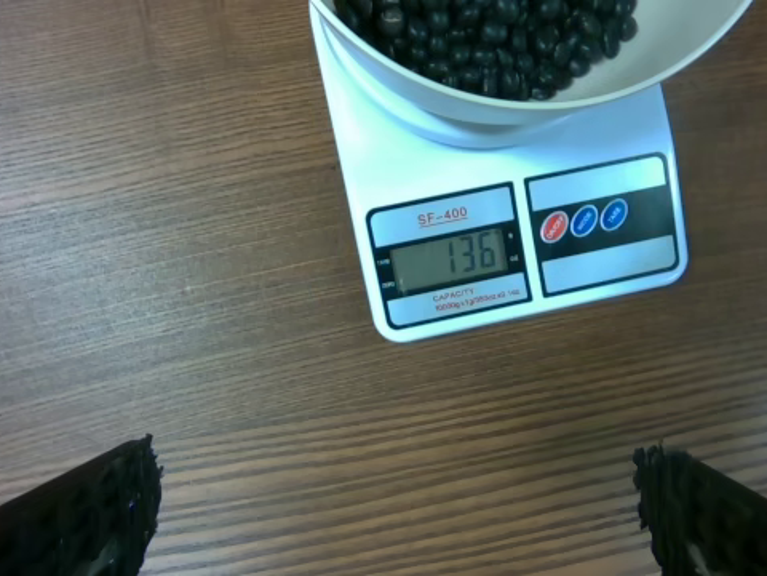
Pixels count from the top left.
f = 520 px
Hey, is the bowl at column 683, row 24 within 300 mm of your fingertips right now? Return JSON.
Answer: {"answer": true}
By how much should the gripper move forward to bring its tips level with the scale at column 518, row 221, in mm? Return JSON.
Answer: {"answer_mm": 155}
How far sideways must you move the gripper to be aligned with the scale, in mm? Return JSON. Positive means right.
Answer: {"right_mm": 49}
